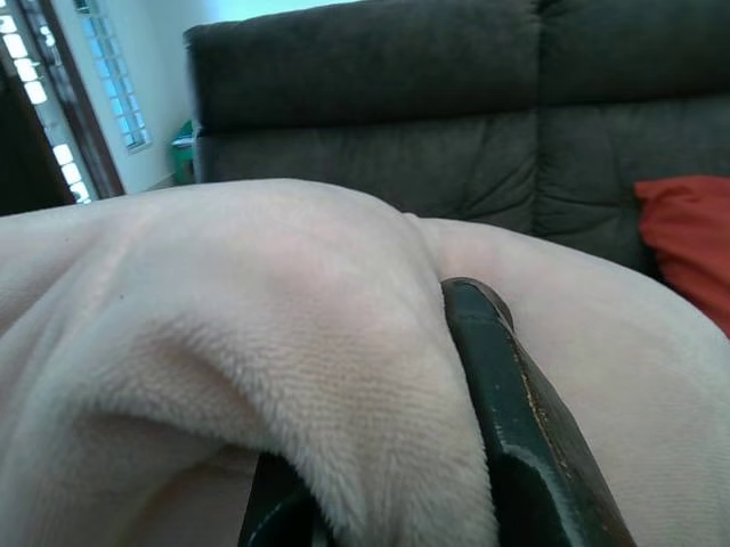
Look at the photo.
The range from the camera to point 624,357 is 8.3 cm.
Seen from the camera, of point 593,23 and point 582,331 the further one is point 593,23.
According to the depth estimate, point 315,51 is 85.4 cm from the camera.
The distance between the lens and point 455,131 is 88.5 cm.
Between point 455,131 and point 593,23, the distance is 30.2 cm.
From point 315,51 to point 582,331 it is 87.5 cm.
